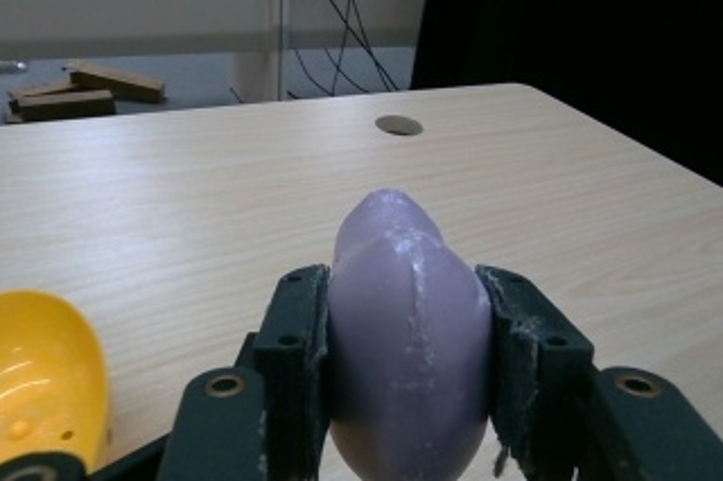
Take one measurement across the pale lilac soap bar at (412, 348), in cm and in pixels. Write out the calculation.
True size: about 2.6 cm
Opposite edges: (333, 348), (486, 348)
Size in pixels = 486 - 333 = 153 px
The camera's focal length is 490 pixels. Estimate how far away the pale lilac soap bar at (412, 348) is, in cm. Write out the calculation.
Distance from the camera = focal length * true size / size in pixels = 490 * 2.6 / 153 = 8.3 cm
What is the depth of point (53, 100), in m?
2.10
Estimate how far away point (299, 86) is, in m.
2.04
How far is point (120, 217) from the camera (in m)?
0.34
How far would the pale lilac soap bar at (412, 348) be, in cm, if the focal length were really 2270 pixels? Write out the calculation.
Distance from the camera = focal length * true size / size in pixels = 2270 * 2.6 / 153 = 38.6 cm
